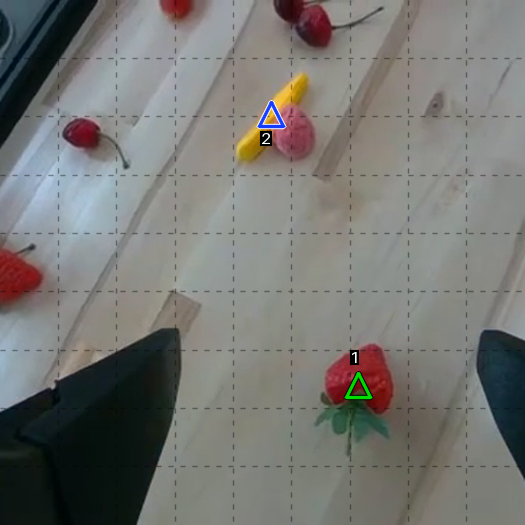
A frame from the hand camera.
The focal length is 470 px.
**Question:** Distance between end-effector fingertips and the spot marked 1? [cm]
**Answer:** The fingertips are 11.1 cm from the spot marked 1.

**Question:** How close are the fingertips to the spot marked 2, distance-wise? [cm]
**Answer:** About 20.9 cm straight-line.

